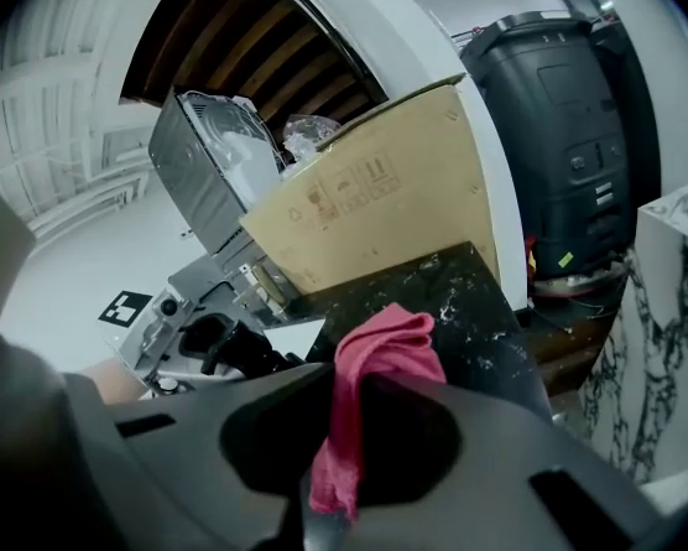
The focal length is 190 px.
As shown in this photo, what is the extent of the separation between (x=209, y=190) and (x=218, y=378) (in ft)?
3.08

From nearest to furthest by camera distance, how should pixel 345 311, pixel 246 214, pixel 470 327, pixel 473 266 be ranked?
pixel 470 327
pixel 473 266
pixel 345 311
pixel 246 214

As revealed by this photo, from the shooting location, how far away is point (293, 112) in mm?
1445

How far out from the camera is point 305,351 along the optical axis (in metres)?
0.31

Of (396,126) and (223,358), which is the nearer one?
(223,358)

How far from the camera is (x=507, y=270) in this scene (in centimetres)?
49.2

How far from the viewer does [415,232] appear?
0.33 metres

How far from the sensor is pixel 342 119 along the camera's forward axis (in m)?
1.59

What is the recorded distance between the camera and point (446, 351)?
0.17 m

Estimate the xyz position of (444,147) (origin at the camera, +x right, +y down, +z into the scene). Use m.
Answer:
(0.150, -0.192, 0.227)

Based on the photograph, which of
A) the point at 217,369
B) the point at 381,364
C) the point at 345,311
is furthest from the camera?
the point at 345,311

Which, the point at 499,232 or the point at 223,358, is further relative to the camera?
the point at 499,232

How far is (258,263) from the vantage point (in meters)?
0.49

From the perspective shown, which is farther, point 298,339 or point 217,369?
point 298,339

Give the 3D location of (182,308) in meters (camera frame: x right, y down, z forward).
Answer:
(-0.173, 0.036, 0.164)

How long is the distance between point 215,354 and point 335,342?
190 millimetres

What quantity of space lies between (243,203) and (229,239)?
8.97 inches

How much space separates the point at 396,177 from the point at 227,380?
1.082 ft

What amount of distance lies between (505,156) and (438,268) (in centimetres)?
37.7

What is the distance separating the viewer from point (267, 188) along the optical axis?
0.81 m

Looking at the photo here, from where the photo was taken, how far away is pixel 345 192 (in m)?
0.31

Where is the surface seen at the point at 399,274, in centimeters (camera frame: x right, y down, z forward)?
(10.6, -0.2, 35.2)

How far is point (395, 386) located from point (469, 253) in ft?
0.96
